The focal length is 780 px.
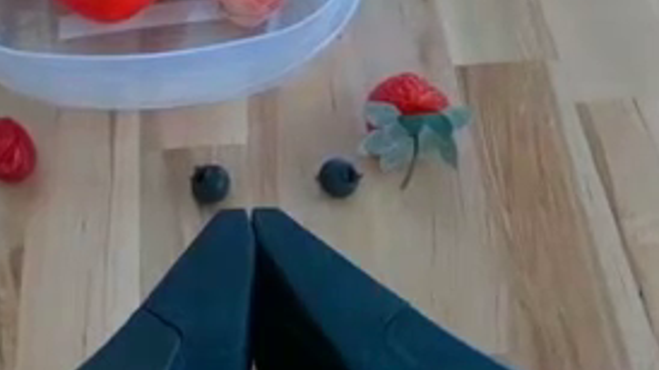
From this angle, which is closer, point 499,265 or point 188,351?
point 188,351

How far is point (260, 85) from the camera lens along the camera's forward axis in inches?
12.73

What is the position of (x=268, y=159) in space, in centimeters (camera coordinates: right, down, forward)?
(-2.5, -1.0, 31.2)

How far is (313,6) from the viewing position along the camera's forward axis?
340mm

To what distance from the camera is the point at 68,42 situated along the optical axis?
0.324 metres

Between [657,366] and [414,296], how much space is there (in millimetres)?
85

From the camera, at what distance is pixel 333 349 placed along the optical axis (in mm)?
70

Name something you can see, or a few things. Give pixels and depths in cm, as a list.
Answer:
- strawberry (410, 116): 31.3 cm

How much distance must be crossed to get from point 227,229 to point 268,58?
0.222 metres

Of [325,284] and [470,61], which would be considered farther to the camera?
[470,61]

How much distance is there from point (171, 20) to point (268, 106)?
0.059 m

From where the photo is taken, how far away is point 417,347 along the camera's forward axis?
0.071 meters

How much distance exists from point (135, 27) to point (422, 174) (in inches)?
5.29

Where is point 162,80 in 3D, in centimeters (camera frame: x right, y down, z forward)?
(-6.7, -4.2, 30.6)

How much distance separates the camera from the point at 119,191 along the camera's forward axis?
11.78 inches

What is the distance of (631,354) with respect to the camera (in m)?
0.305

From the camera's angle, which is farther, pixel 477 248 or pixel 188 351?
pixel 477 248

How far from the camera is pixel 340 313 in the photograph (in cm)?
7.6
